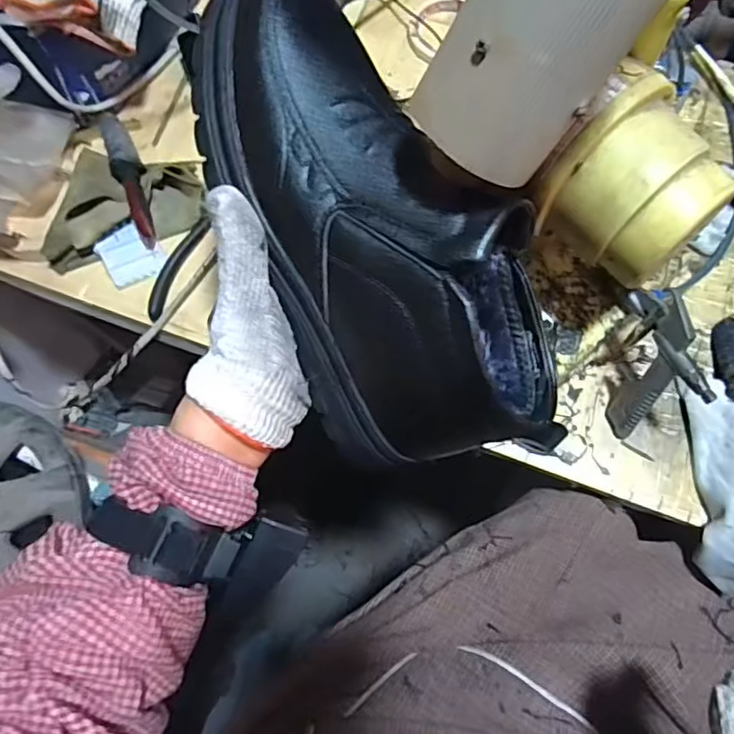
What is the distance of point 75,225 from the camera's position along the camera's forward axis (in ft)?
1.73

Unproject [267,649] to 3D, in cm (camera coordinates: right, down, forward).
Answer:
(-9.5, 27.9, 59.6)

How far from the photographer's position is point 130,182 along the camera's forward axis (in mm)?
547

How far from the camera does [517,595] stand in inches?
17.13

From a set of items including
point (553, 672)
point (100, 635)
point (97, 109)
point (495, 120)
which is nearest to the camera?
point (495, 120)

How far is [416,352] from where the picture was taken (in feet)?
0.94

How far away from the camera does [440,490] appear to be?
94.4 centimetres

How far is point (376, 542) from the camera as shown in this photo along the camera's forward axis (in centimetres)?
93.0

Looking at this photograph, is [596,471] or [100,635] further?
[596,471]

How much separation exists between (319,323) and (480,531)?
26.9cm

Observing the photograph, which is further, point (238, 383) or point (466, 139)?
point (238, 383)

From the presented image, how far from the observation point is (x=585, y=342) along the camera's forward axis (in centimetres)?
42.8

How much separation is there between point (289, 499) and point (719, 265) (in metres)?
0.70

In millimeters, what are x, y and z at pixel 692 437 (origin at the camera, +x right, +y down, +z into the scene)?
(275, 60, 450)

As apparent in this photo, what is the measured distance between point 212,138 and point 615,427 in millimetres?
367

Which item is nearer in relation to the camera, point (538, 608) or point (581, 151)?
point (581, 151)

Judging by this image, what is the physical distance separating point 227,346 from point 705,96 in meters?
0.57

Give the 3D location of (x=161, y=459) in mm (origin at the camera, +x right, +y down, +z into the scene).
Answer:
(-102, 46, 310)

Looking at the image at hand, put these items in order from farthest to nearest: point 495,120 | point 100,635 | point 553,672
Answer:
1. point 553,672
2. point 100,635
3. point 495,120

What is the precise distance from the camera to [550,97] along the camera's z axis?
8.28 inches

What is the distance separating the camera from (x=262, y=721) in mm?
421

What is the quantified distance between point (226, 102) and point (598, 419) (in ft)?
1.19

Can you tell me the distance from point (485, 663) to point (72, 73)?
0.61 meters
